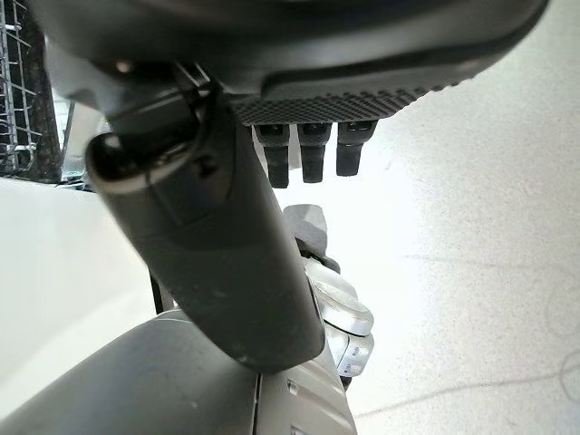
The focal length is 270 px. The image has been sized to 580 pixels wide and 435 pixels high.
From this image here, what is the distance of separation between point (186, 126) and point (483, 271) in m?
0.660

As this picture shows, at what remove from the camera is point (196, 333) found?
0.335 feet

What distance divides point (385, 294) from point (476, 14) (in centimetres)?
60.3

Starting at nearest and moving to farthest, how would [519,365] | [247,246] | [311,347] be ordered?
1. [247,246]
2. [311,347]
3. [519,365]

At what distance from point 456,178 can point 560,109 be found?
0.234 m

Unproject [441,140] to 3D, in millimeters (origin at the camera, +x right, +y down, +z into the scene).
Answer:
(318, -178, 575)

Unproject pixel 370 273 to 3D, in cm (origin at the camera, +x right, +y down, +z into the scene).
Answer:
(17.5, 10.3, 59.7)

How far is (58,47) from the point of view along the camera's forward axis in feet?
0.138

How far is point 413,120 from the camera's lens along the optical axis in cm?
58.8

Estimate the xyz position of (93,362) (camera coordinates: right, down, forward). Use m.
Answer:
(-0.059, 0.041, 0.082)

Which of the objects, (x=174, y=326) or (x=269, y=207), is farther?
(x=174, y=326)

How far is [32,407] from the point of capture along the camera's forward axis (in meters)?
0.067

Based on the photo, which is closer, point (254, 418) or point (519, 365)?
point (254, 418)

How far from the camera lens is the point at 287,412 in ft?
0.290

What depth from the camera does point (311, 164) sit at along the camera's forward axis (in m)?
0.185

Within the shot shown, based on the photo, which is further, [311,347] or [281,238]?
[311,347]

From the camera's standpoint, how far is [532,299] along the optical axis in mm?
538

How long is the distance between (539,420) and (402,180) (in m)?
0.548

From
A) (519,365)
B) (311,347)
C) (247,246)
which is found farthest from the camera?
(519,365)

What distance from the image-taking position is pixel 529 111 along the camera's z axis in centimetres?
54.5

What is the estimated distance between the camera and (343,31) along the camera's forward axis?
0.043m

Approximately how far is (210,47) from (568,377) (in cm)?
80.0

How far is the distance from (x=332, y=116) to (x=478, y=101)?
0.648 m
